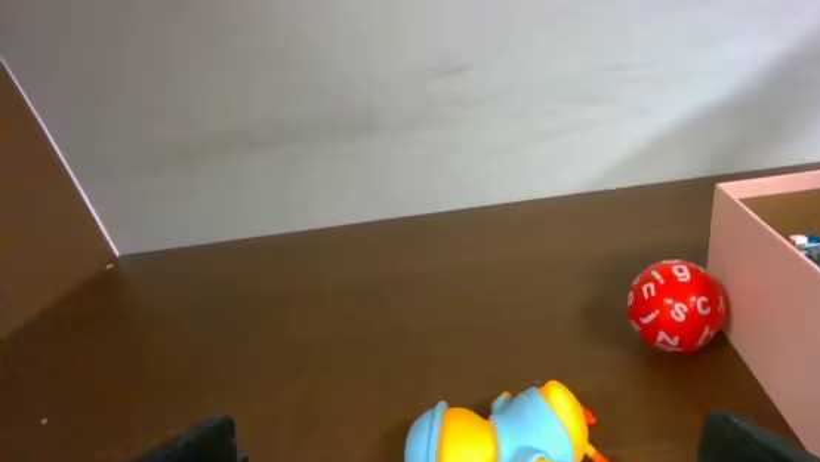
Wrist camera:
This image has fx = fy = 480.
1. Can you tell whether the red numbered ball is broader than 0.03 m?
Yep
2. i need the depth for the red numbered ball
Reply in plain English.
0.318 m, roughly.
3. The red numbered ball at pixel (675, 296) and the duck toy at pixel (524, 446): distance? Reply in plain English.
About 0.147 m.
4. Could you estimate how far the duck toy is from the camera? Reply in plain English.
Maybe 0.249 m.
